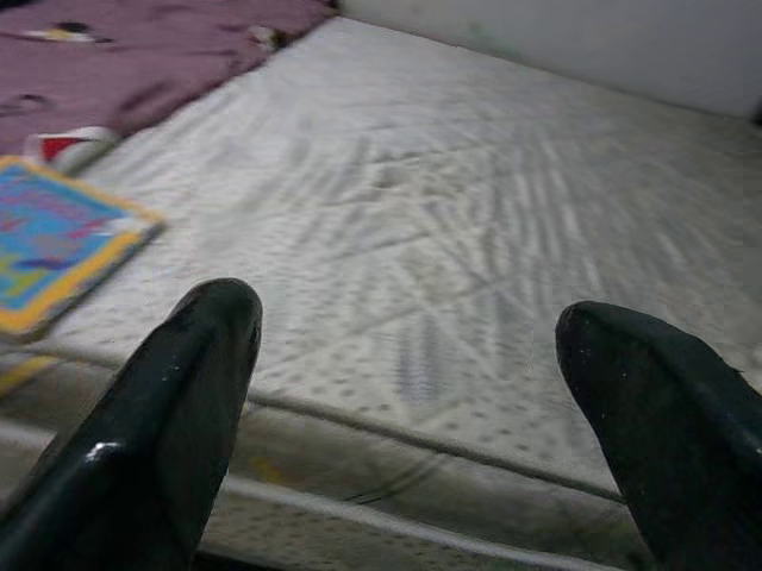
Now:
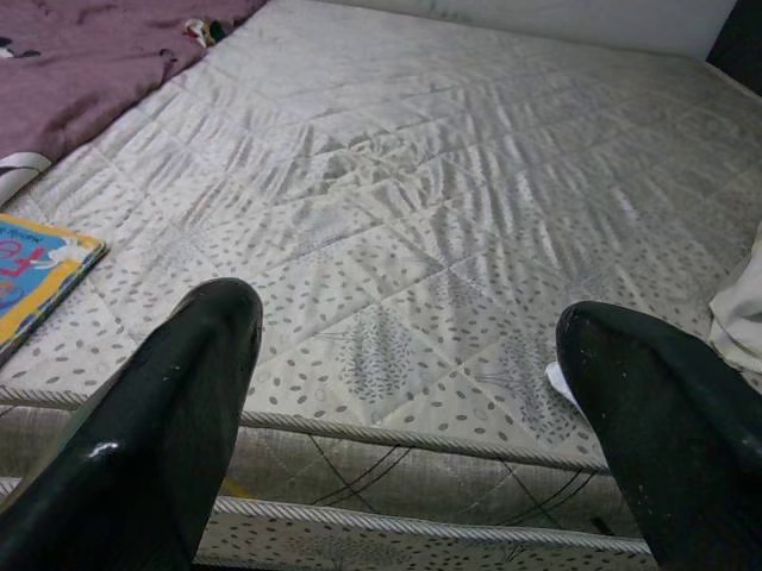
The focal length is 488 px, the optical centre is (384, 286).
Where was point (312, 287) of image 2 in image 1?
[360, 286]
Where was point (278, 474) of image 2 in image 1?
[314, 464]
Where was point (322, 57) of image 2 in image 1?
[378, 76]
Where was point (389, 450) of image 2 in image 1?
[430, 454]
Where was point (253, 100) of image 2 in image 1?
[310, 107]
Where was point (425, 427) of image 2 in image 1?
[467, 436]
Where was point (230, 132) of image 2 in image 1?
[287, 133]
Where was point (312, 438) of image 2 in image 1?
[353, 433]
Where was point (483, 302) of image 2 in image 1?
[529, 323]
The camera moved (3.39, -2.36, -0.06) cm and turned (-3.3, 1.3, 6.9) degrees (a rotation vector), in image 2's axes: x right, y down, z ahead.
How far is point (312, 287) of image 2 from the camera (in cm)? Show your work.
Same point in image 1: (360, 286)
Lens distortion: small
Without the rotation = (360, 286) rotated by (3.3, -1.3, -6.9) degrees = (347, 261)
Disparity in x = 347 − 312 = 35 px
Pixels from centre = 347 − 384 = -37 px
Depth = (focal length × move right − pixels from centre × move ahead) ÷ disparity = (488 × 3.39 − (-37) × (-0.06)) ÷ 35 = (1654.32 − 2.22) ÷ 35 = 1652.1 ÷ 35 = 47.2 cm
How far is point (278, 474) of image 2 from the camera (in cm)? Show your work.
Same point in image 1: (314, 464)
Lens distortion: small
Without the rotation = (314, 464) rotated by (3.3, -1.3, -6.9) degrees = (324, 441)
Disparity in x = 324 − 278 = 46 px
Pixels from centre = 324 − 384 = -60 px
Depth = (focal length × move right − pixels from centre × move ahead) ÷ disparity = (488 × 3.39 − (-60) × (-0.06)) ÷ 46 = (1654.32 − 3.6) ÷ 46 = 1650.72 ÷ 46 = 35.9 cm
